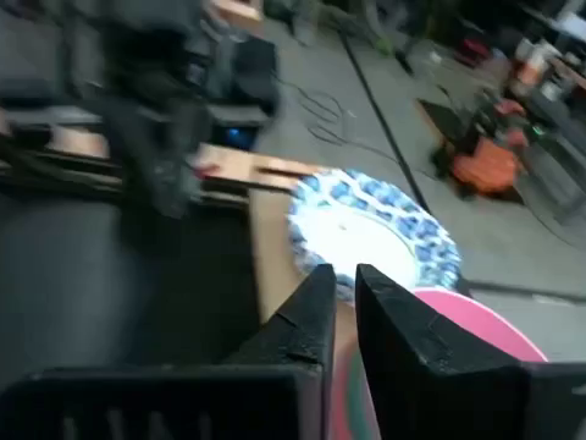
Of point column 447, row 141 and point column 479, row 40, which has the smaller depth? point column 447, row 141
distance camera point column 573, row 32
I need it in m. 3.32m
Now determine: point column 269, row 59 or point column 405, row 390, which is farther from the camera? point column 269, row 59
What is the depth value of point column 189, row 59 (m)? 0.26m
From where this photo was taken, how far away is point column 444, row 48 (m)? 4.75m
